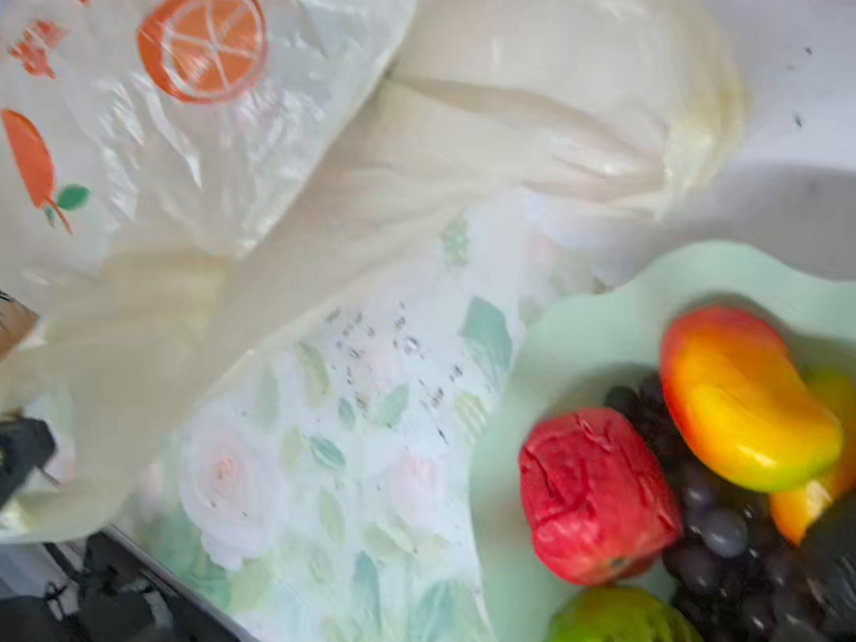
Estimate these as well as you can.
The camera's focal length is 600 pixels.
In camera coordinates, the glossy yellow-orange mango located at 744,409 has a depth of 0.22 metres.
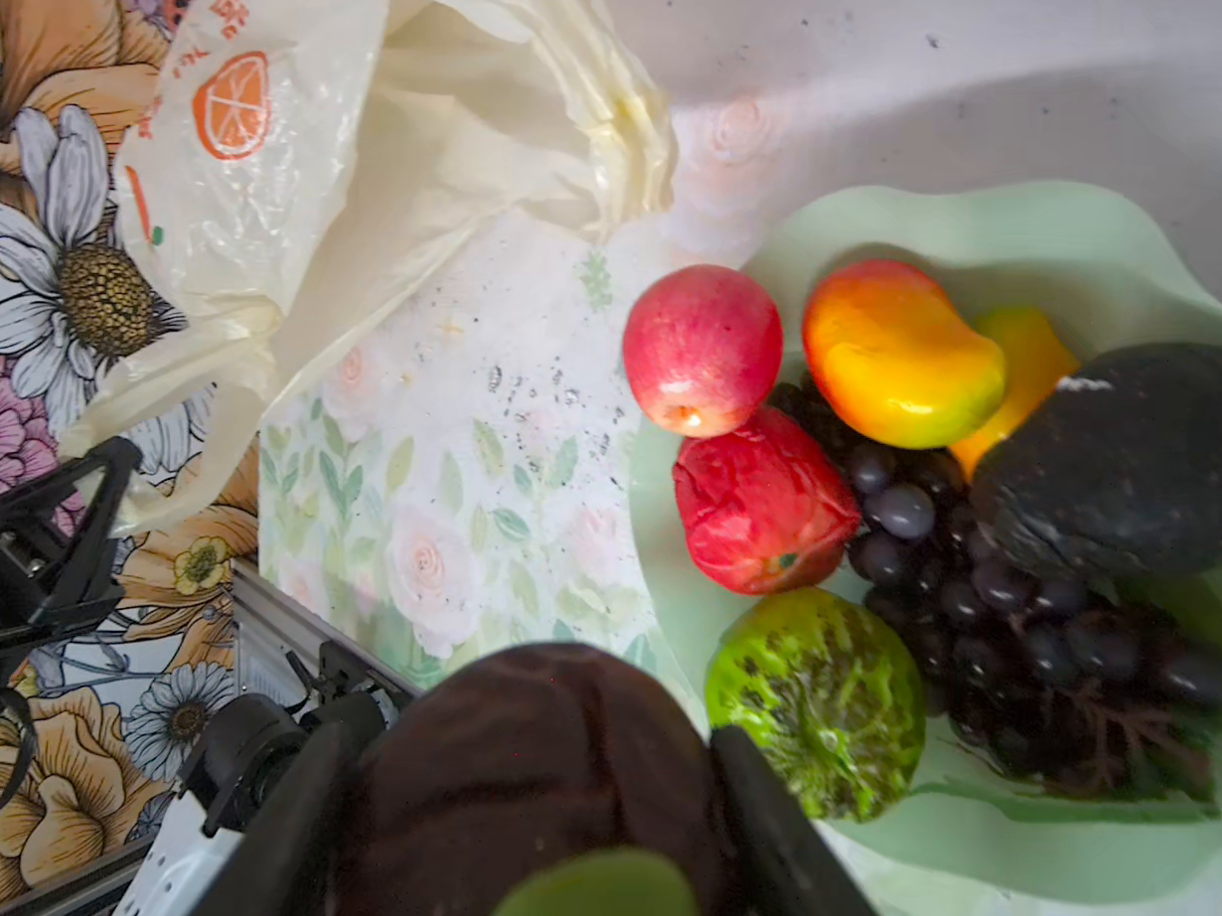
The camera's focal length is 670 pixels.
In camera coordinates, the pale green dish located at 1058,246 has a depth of 0.21 metres.
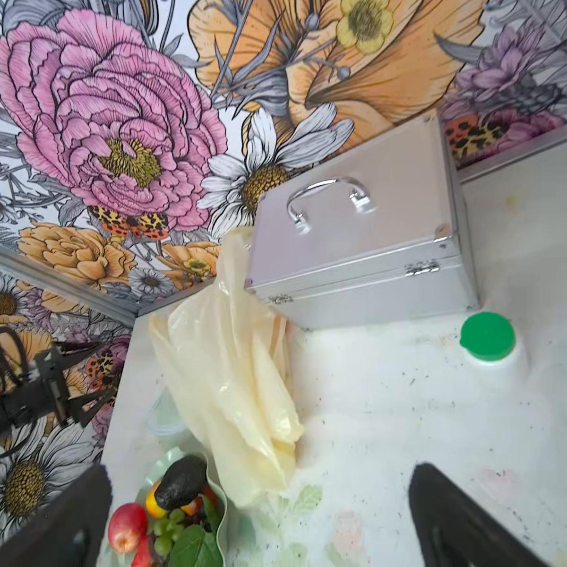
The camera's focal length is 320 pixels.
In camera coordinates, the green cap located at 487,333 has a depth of 0.28 metres.
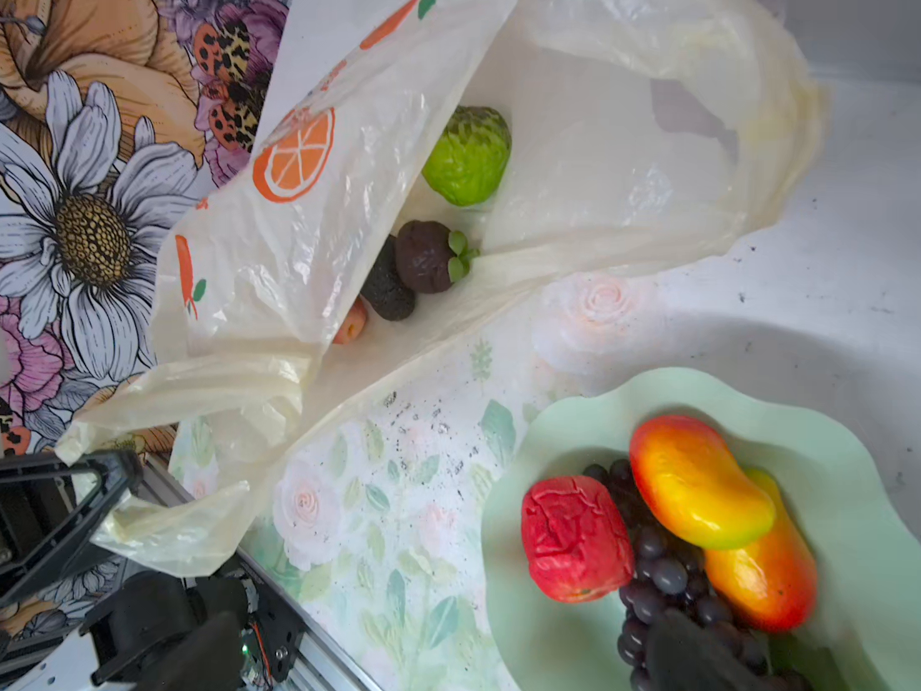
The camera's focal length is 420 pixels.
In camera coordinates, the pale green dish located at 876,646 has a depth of 0.20 metres.
